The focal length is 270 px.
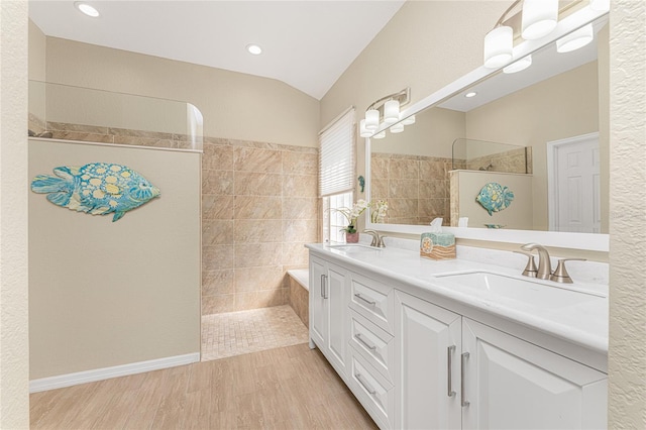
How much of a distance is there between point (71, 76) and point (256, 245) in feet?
8.60

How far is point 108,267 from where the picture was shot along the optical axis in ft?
6.72

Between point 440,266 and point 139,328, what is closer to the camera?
point 440,266

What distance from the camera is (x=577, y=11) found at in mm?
1074

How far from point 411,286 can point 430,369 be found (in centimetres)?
31

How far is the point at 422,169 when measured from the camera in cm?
195

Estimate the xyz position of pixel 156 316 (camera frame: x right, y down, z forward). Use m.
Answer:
(-1.30, 0.80, 2.15)

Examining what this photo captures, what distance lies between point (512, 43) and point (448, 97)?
0.43 metres

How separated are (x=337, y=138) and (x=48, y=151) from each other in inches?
98.6

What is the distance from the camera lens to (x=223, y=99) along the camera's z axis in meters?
3.38

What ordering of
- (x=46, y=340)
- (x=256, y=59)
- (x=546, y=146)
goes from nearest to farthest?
(x=546, y=146)
(x=46, y=340)
(x=256, y=59)

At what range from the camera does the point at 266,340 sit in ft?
8.59

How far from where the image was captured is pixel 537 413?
71 cm

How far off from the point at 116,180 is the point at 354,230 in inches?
78.2

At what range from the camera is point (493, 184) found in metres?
1.48

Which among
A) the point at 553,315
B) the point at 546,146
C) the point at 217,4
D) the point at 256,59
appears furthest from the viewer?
the point at 256,59

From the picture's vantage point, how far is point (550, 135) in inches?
48.3

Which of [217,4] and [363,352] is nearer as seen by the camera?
[363,352]

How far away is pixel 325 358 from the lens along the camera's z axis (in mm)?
2268

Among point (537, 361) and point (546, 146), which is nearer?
point (537, 361)

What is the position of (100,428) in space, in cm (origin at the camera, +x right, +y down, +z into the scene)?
(-126, 121, 155)

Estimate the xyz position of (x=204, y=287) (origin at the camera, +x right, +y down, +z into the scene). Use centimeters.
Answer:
(-142, 86, 327)

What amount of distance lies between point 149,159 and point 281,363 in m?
1.90
